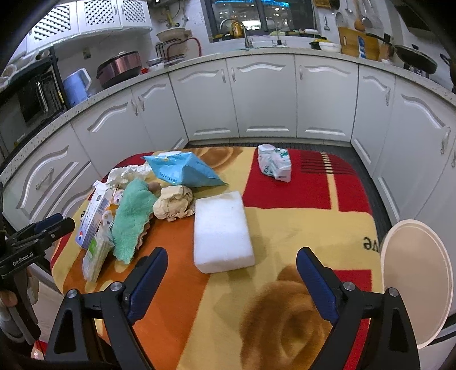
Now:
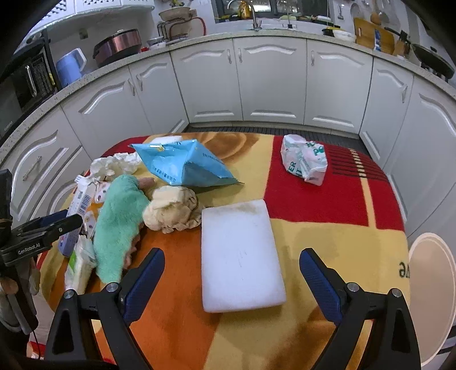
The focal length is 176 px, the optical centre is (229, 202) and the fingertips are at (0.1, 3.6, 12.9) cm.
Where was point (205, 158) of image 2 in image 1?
[198, 165]
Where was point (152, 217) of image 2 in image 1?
[160, 208]
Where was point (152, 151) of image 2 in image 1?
[160, 161]
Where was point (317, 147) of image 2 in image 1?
[282, 152]
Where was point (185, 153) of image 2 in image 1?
[184, 161]
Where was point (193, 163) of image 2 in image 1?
[188, 166]
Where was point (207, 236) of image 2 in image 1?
[198, 217]
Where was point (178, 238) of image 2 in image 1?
[178, 224]
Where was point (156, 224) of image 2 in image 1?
[162, 214]
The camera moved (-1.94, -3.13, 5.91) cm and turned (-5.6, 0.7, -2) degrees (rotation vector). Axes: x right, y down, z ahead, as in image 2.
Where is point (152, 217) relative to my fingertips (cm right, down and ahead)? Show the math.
Match in image 1: (160, 208)
Lens distortion: small
Without the rotation = (160, 208) rotated by (5.6, -0.7, 2) degrees = (157, 188)
Disparity in y = 188 - 217 = -29 px
Pixels from centre = 188 - 202 = -14 px
Depth = (focal length · move down - pixels from centre · move ahead) / disparity = (176 · (-3.13) - (-14) · 5.91) / (-29) = (-550.88 - (-82.74)) / (-29) = -468.14 / (-29) = 16.1 cm
Right of the camera ≈ -7.6 cm
Down from the camera ≈ 1.4 cm
From the fingertips = (right, down, depth) - fingertips = (-7.6, 1.4, 16.1) - (0.1, 3.6, 12.9) = (-7.7, -2.2, 3.2) cm
Between the fingers? no
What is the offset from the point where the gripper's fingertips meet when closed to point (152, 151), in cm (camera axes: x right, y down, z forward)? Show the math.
Match in image 1: (160, 161)
Lens distortion: large, but it mostly cancels out here
Without the rotation = (160, 161) rotated by (5.6, -0.7, 2) degrees = (157, 140)
Disparity in y = 140 - 151 = -11 px
Pixels from centre = 140 - 202 = -62 px
Depth = (focal length · move down - pixels from centre · move ahead) / disparity = (176 · (-3.13) - (-62) · 5.91) / (-11) = (-550.88 - (-366.42)) / (-11) = -184.46 / (-11) = 16.8 cm
Right of the camera ≈ -8.1 cm
Down from the camera ≈ -5.4 cm
From the fingertips = (right, down, depth) - fingertips = (-8.1, -5.4, 16.8) - (0.1, 3.6, 12.9) = (-8.2, -9.0, 3.9) cm
Between the fingers? no
